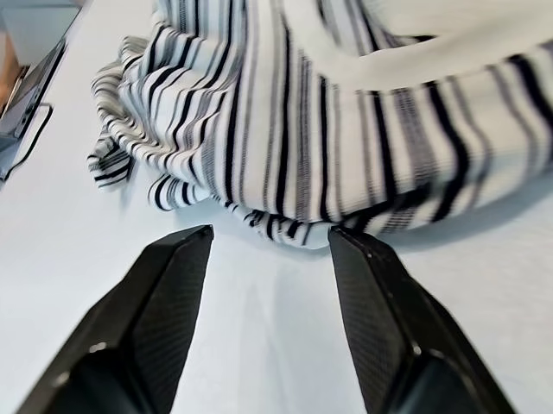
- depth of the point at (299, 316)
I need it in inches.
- 4.4 in.
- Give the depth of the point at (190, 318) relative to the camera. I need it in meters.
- 0.080 m.
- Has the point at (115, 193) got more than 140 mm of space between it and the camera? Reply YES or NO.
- YES
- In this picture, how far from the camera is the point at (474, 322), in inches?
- Its depth is about 3.4 in.
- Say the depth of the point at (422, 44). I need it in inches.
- 4.1 in.
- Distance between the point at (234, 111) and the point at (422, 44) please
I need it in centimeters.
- The distance is about 8.0 cm.
